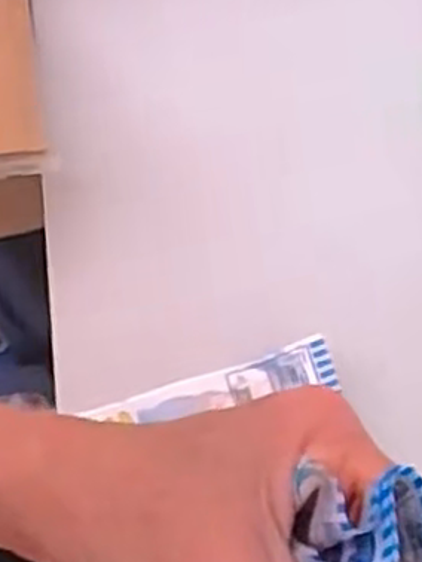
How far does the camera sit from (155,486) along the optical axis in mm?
267

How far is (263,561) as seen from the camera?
0.844 ft

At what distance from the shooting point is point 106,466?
0.896ft

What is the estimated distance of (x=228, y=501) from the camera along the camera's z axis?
0.863 feet

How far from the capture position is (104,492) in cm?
26.7

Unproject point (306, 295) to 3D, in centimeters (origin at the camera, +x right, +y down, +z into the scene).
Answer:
(4.2, 0.6, 43.9)

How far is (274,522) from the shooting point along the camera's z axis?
260 mm

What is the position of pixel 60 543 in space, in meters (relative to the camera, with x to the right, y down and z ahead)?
(-0.040, 0.070, 0.271)

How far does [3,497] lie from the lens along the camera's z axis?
27.7 cm

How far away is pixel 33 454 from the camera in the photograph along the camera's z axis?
0.28 metres

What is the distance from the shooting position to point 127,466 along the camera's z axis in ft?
0.89
